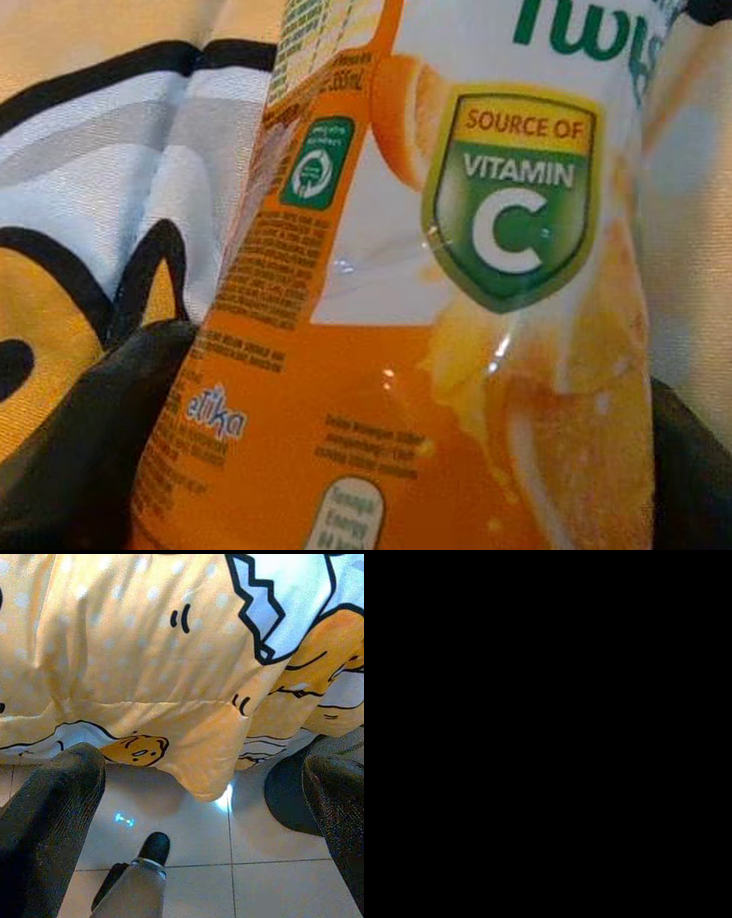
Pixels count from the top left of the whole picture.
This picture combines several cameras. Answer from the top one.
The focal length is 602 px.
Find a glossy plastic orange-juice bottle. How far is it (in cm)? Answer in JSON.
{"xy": [430, 318], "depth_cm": 5.8}
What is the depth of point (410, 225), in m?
0.061
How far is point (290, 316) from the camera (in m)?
0.062
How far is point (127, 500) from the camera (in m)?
0.064
